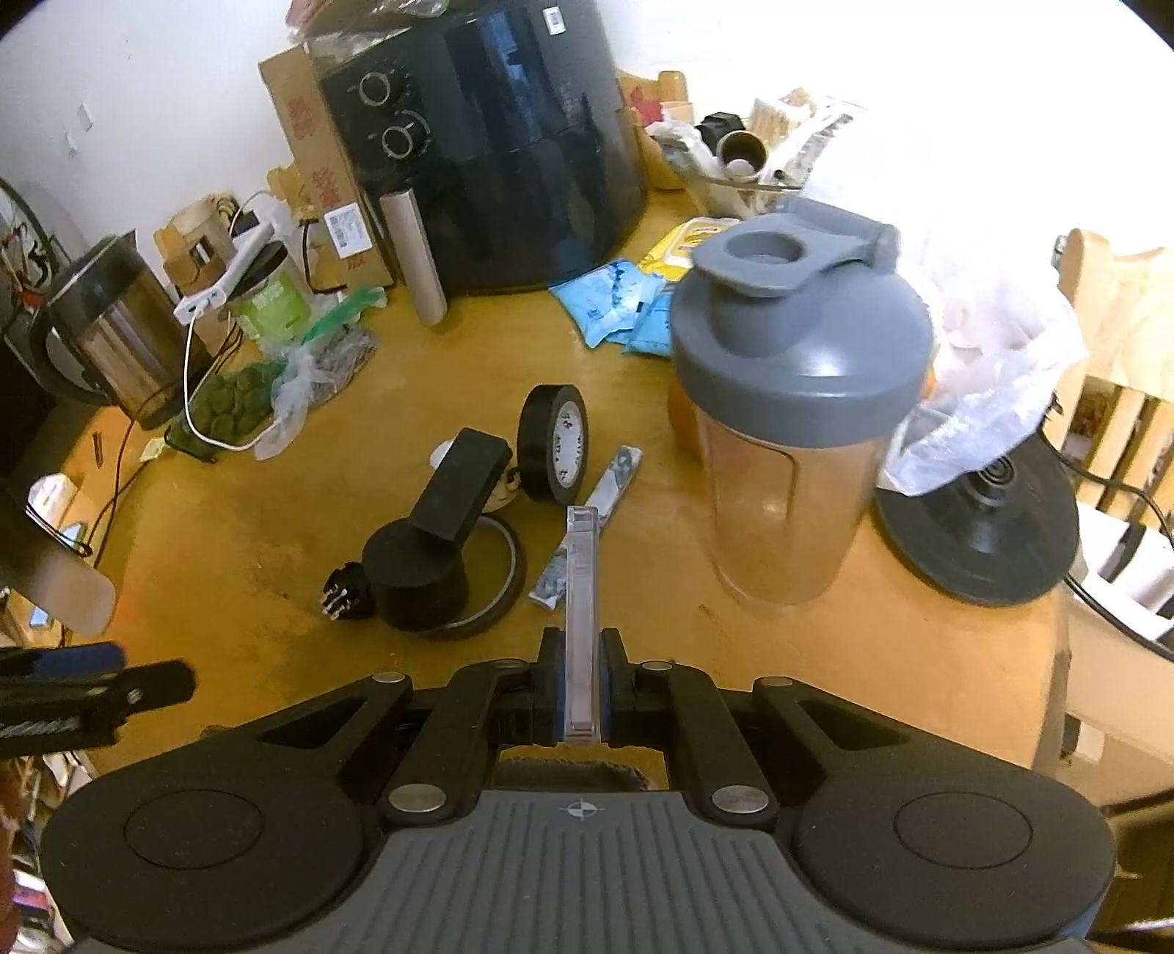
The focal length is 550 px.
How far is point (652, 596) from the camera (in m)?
0.30
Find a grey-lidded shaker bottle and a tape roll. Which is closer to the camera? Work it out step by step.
Grey-lidded shaker bottle: at (793, 411), depth ≈ 14.5 cm
Tape roll: at (555, 444), depth ≈ 31.5 cm
Compare the depths: 14.5 < 31.5
Closer: grey-lidded shaker bottle
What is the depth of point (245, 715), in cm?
31.2
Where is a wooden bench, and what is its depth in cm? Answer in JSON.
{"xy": [221, 470], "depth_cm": 47.6}
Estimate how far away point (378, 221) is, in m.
0.48
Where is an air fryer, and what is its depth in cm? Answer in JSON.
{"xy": [500, 147], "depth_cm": 38.1}
